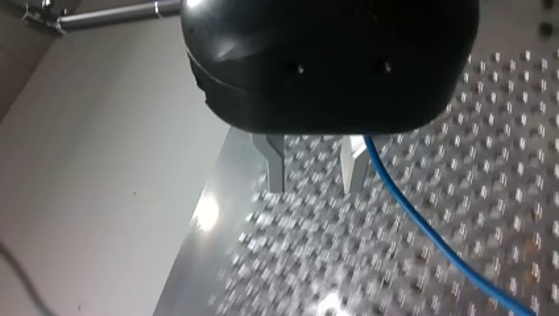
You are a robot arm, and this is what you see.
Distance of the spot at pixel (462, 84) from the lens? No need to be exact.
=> 31cm
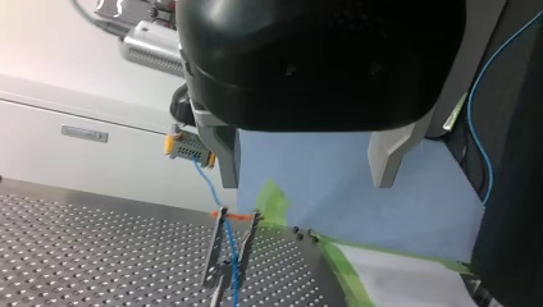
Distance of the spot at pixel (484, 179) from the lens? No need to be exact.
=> 102cm
